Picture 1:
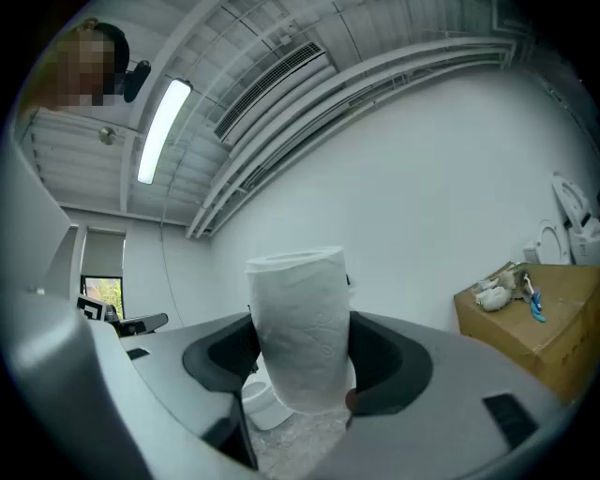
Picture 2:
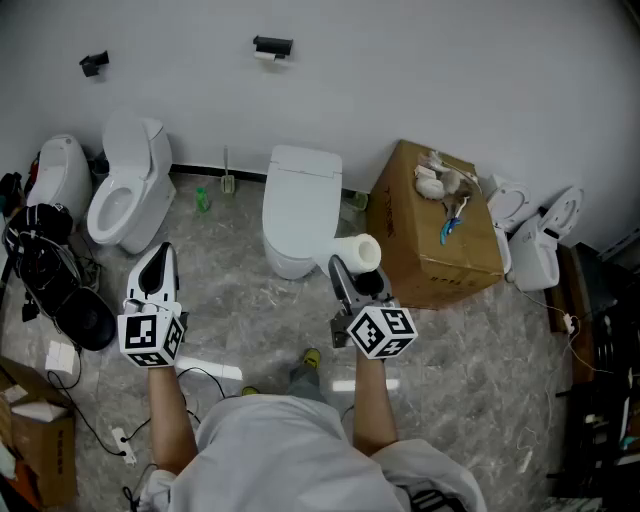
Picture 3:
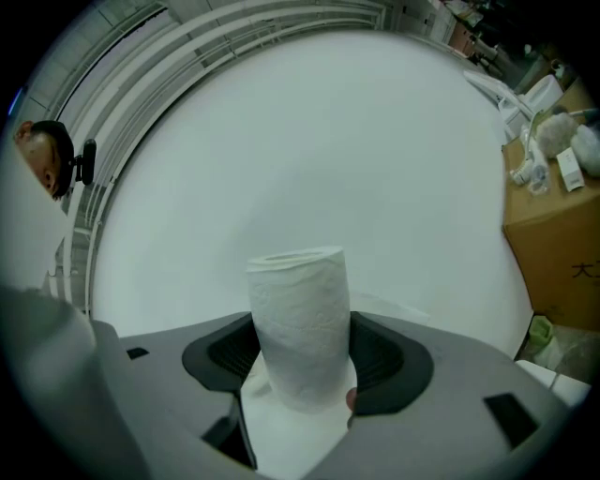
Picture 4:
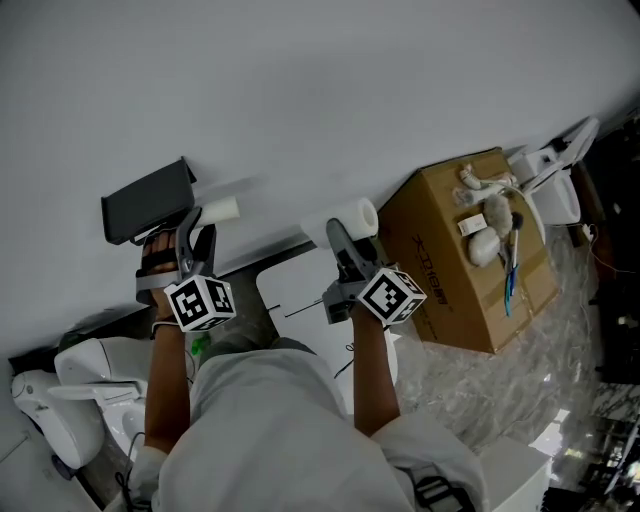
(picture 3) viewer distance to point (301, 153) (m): 0.33
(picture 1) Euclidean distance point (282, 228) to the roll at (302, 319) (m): 1.57
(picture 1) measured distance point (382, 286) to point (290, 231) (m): 1.06
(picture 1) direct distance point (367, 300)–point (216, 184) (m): 2.14
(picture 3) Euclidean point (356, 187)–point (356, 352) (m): 0.31
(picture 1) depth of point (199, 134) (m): 1.21
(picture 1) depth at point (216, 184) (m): 1.61
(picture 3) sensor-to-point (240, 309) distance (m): 0.29
